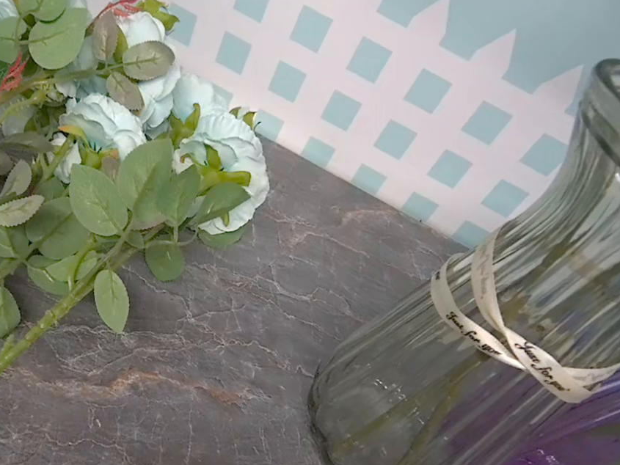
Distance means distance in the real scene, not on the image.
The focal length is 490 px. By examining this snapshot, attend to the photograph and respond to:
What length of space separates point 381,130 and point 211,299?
27.6 centimetres

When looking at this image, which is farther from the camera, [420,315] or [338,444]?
[338,444]

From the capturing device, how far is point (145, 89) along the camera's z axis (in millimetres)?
355

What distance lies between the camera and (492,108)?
1.692ft

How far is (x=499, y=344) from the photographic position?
22.3 cm

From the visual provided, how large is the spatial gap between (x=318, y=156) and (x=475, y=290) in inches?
13.72

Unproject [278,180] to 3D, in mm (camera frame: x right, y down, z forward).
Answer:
(-33, -44, 475)

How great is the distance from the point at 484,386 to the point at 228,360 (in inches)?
5.95

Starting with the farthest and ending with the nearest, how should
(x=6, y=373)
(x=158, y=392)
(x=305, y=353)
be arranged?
(x=305, y=353), (x=158, y=392), (x=6, y=373)

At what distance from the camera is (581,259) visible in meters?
0.205

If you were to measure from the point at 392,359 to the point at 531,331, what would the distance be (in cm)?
6.5

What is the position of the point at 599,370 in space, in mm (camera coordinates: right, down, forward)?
(113, 54, 228)

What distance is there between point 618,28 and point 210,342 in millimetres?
397

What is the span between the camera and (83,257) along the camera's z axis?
0.852 ft

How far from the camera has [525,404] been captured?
9.36 inches

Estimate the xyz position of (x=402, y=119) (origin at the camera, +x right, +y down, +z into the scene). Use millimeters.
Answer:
(82, -99, 531)

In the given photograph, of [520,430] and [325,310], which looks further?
[325,310]

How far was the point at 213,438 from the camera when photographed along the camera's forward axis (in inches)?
10.73

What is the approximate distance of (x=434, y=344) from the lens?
0.794 feet

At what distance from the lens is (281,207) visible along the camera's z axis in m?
0.450

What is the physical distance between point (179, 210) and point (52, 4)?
14.2cm

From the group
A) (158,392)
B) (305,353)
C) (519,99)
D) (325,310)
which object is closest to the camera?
(158,392)

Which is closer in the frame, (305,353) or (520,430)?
(520,430)
